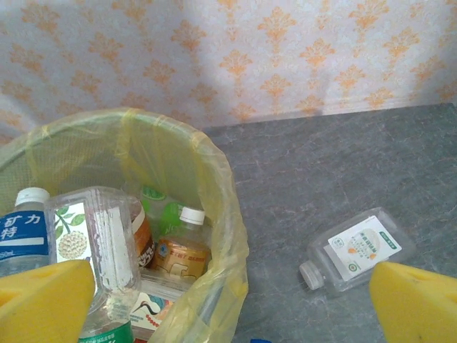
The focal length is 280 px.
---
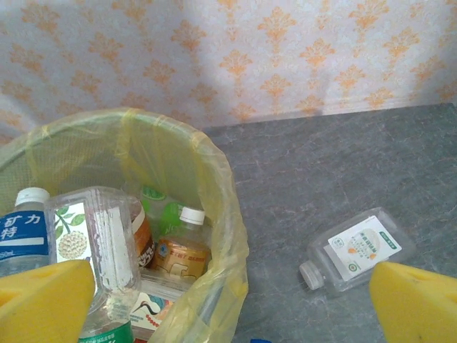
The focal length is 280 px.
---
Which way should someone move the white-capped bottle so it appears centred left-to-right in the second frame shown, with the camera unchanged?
Right
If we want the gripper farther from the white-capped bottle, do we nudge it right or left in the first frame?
Right
